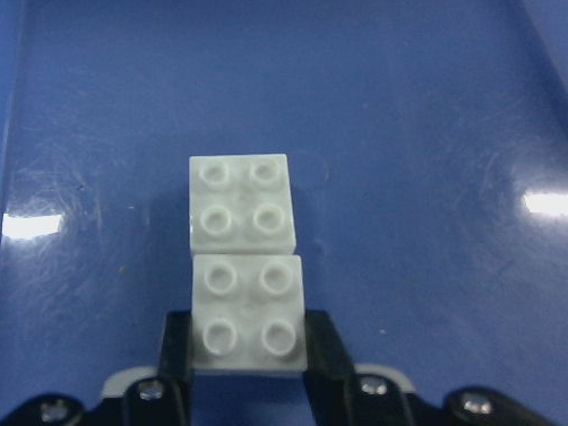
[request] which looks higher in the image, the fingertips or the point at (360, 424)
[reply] The fingertips are higher in the image.
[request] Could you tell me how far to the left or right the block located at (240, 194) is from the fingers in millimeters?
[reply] Roughly 2 millimeters to the left.
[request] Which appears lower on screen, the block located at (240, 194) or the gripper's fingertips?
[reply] In the image, the gripper's fingertips appear lower than the block located at (240, 194).
